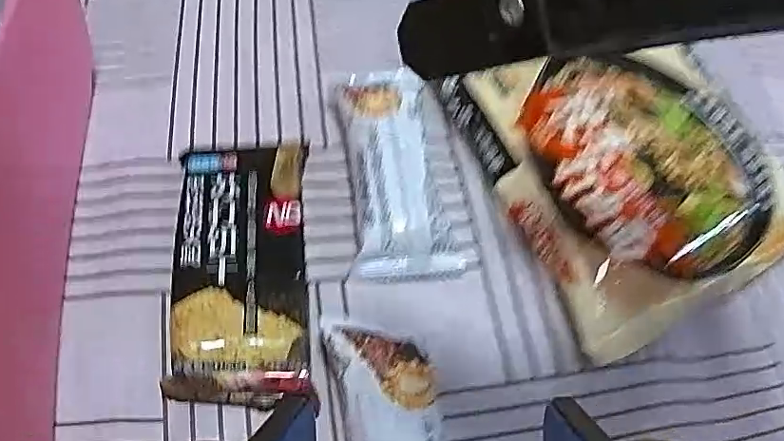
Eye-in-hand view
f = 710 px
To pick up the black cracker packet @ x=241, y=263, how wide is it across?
5.3 cm.

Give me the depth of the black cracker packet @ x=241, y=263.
27.0 cm.

